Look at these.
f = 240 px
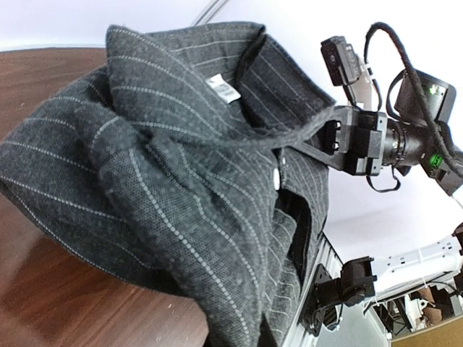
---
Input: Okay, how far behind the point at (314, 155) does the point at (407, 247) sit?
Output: 344 mm.
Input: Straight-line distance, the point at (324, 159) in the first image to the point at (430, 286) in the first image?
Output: 662 mm.
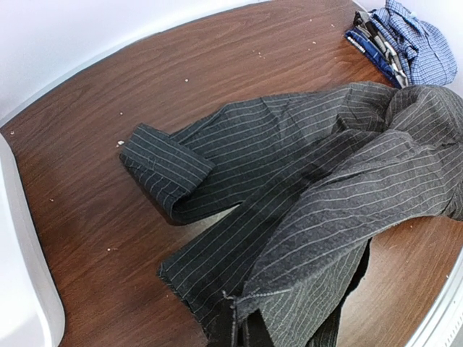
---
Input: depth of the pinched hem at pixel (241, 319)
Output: 74 mm.
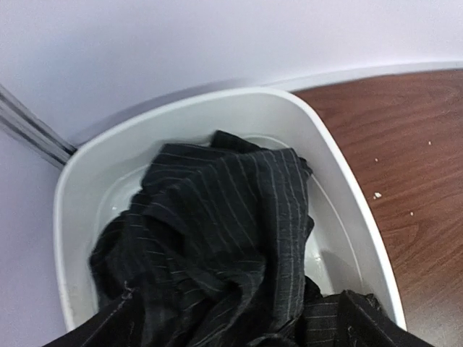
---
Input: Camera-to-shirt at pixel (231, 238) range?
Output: 180 mm.
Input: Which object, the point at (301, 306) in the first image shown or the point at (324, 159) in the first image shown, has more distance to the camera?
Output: The point at (301, 306) in the first image shown.
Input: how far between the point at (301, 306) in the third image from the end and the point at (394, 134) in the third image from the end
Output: 387 mm.
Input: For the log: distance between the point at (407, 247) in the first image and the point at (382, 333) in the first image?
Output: 366 mm.
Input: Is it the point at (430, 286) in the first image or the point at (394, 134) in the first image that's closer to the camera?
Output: The point at (394, 134) in the first image.
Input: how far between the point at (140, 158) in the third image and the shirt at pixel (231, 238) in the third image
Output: 143 mm.
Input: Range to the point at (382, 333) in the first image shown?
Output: 651 mm.
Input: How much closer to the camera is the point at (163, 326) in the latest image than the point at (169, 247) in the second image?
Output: 118 mm.
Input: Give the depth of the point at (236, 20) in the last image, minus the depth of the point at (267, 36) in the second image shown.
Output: -182 mm.
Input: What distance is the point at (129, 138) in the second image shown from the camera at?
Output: 306 mm.
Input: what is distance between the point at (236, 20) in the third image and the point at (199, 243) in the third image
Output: 230 mm.
